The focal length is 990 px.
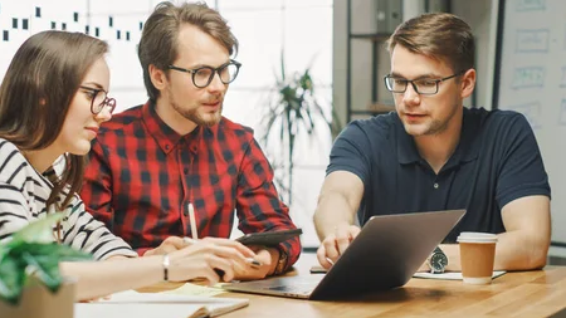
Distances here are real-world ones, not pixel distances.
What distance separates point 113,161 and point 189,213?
0.76 feet

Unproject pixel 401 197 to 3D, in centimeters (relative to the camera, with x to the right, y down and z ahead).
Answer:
(31, 10, 255)

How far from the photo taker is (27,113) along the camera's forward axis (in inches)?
72.8

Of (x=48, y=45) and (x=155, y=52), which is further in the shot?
(x=155, y=52)

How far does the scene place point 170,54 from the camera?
8.18ft

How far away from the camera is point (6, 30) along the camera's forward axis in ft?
10.3

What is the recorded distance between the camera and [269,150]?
17.8 feet

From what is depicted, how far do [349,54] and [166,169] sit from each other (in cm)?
295

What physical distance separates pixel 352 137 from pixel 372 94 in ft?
9.21

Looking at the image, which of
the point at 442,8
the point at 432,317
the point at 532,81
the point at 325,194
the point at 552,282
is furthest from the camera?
the point at 442,8

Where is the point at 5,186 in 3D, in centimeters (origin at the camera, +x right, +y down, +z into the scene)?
(-47, 5, 167)

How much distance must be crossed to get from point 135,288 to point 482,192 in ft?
3.48

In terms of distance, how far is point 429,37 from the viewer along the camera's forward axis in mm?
2464

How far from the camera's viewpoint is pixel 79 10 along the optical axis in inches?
139

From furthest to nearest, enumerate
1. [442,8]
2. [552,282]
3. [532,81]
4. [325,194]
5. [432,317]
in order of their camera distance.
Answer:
[442,8] > [532,81] > [325,194] > [552,282] > [432,317]

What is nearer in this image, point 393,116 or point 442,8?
point 393,116

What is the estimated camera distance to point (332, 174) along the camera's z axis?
2.52m

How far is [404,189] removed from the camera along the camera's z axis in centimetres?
254

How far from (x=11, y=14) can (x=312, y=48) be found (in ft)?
8.83

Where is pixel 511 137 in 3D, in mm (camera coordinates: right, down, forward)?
(578, -54, 2517)

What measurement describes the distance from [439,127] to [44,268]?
5.44ft

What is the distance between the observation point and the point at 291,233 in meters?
2.01

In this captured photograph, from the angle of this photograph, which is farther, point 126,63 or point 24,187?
point 126,63
